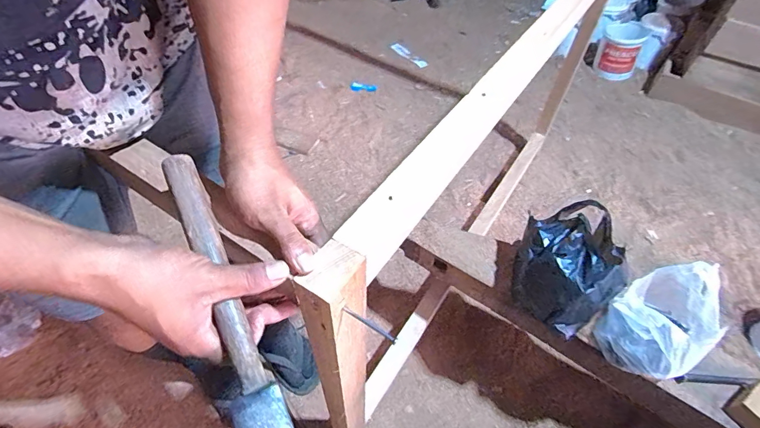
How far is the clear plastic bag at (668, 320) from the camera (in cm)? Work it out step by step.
Endpoints: (592, 327), (728, 327)
Physical size ≈ 21.3 cm
Apparent size = 728 - 592 = 136 px
Focal length ≈ 400 px
Depth = focal length · physical size / apparent size = 400 · 21.3 / 136 = 62.6 cm
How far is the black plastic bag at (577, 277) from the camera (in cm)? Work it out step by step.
Endpoints: (570, 204), (569, 338)
Physical size ≈ 23.6 cm
Apparent size = √((570 - 569)² + (338 - 204)²) = 134 px
Depth = focal length · physical size / apparent size = 400 · 23.6 / 134 = 70.4 cm
